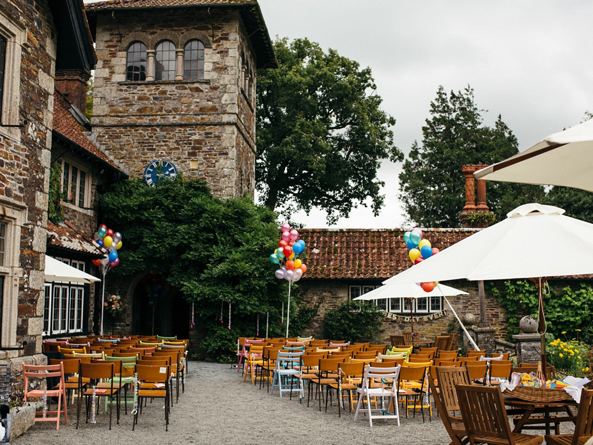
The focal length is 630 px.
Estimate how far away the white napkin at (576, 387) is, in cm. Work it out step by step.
Endpoints: (563, 380), (590, 380)
Actual size: about 24.6 cm
Size in the image = 590 - 563 = 27 px
Depth = focal length * actual size / size in the image = 630 * 24.6 / 27 = 574.0 cm
